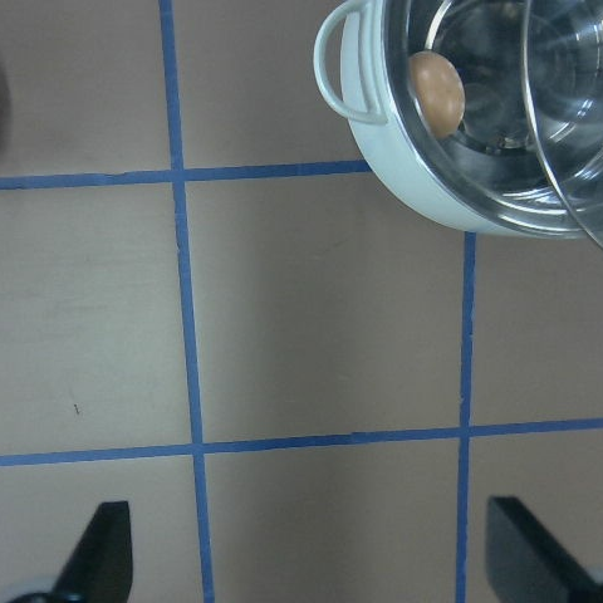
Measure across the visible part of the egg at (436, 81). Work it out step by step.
Actual size ≈ 5.8 cm
Edge pixels: (427, 51), (452, 132)
Apparent size = √((452 - 427)² + (132 - 51)²) = 85 px
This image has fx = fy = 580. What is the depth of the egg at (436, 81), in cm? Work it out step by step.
Distance = focal length · actual size / apparent size = 580 · 5.8 / 85 = 39.6 cm
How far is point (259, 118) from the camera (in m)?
0.461
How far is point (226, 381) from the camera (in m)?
0.504
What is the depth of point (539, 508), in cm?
53.8
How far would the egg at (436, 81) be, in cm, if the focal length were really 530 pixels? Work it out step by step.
Distance = focal length · actual size / apparent size = 530 · 5.8 / 85 = 36.2 cm
